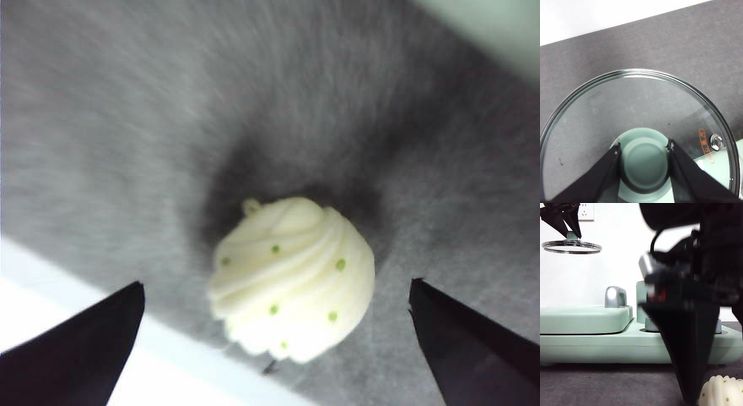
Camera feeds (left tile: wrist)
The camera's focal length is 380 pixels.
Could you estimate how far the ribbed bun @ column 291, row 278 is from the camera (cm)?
About 12.0 centimetres
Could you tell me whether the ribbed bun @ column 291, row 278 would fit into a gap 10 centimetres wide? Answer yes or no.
Yes
